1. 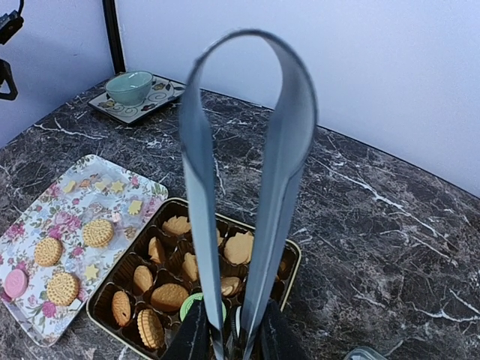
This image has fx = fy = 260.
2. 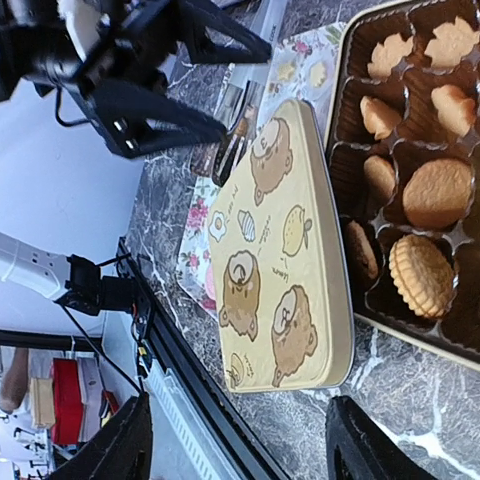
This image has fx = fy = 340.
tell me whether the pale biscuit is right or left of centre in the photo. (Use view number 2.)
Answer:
Right
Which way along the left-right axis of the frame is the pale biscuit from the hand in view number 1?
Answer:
Left
